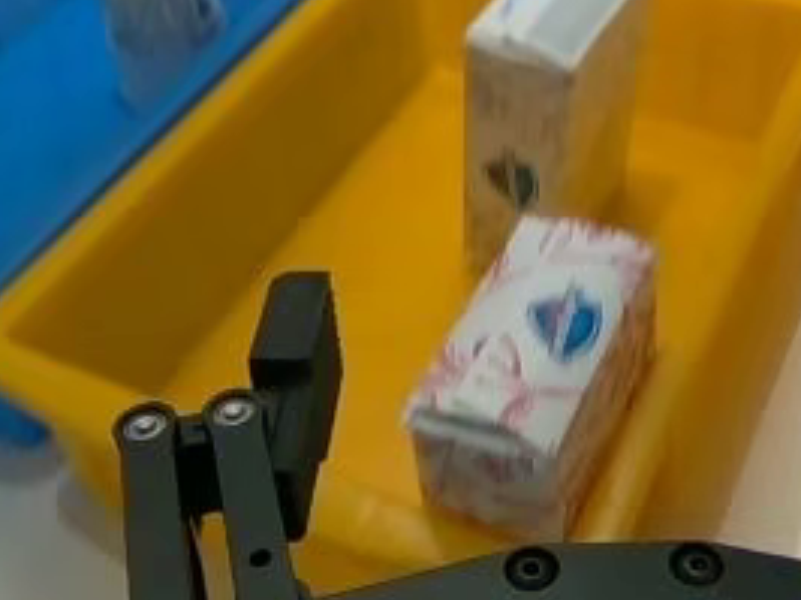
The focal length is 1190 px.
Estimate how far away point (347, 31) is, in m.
0.419
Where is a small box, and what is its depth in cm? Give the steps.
Location: (534, 378)
Opposite edges: (464, 514), (603, 230)
Size in pixels = sqrt((603 - 464)**2 + (514 - 230)**2) = 316 px
Actual size ~ 6.9 cm
Depth = focal length * actual size / size in pixels = 1190 * 6.9 / 316 = 26.0 cm
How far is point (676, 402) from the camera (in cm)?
28.3
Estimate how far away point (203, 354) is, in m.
0.382
